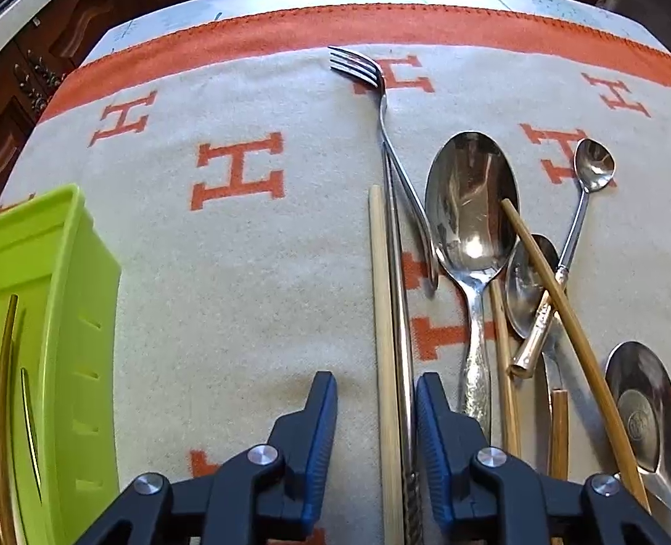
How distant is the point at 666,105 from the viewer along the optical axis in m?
0.202

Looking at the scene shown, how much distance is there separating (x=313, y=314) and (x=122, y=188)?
13.2 cm

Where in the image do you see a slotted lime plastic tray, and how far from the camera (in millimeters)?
(84,268), 124 millimeters

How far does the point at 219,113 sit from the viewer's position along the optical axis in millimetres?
201

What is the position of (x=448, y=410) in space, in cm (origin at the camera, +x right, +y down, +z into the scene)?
(3.0, 3.8, 9.5)

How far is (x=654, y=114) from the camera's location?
0.636ft

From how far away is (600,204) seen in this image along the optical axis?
6.18 inches

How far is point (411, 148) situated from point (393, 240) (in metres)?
0.056

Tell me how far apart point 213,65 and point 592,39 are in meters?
0.331

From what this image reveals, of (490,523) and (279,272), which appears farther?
(279,272)

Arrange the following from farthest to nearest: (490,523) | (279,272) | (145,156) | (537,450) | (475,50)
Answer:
(475,50) → (145,156) → (279,272) → (537,450) → (490,523)

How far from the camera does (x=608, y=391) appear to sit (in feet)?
0.340

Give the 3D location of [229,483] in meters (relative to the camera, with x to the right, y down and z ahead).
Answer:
(-0.024, 0.045, 0.070)

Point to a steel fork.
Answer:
(383, 120)

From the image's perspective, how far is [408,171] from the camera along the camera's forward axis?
170mm

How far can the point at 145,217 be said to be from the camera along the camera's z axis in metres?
0.170

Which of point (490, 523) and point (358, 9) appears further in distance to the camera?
point (358, 9)

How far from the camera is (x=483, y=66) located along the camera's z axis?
0.693 ft

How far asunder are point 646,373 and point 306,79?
23.4 centimetres
